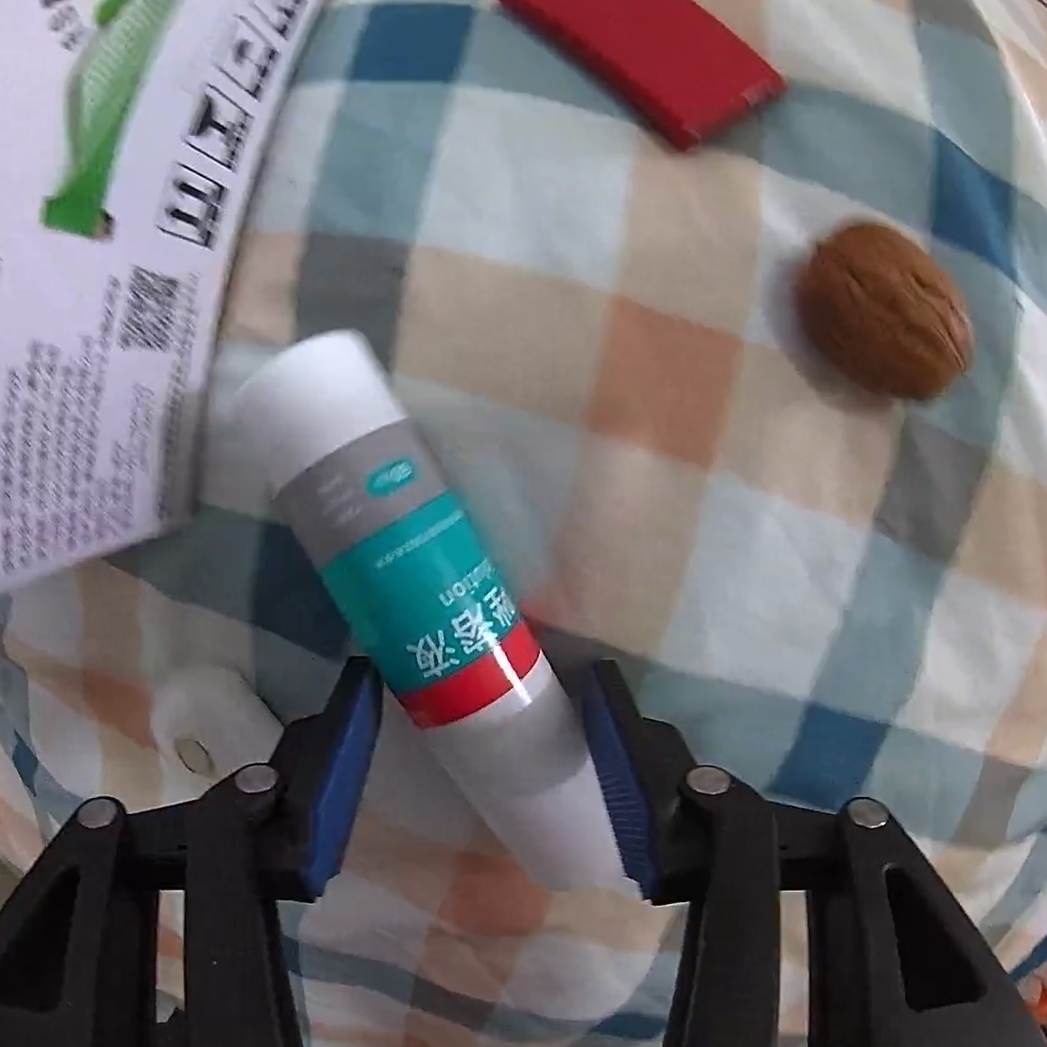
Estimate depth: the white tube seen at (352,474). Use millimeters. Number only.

107

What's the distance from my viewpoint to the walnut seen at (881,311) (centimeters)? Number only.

8.4

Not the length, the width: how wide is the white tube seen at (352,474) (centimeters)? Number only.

3.2

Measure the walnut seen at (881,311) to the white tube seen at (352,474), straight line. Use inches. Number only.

4.5

